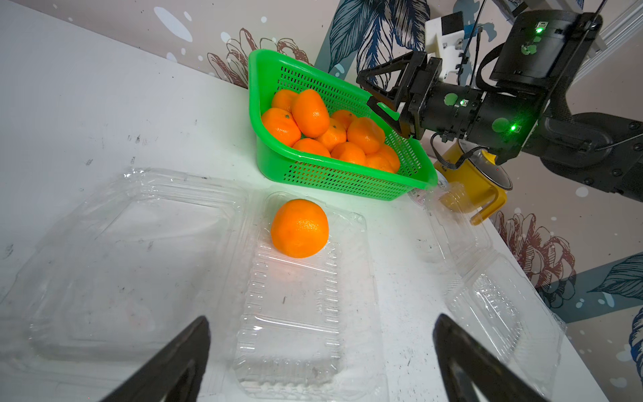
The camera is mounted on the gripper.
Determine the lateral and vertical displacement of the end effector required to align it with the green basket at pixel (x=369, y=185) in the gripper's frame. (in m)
Right by 0.090 m, down by 0.079 m.
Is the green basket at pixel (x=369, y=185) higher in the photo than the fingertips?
Yes.
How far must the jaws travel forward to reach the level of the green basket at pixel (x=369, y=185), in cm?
31.1 cm.
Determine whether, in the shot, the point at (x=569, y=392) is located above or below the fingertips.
Below.
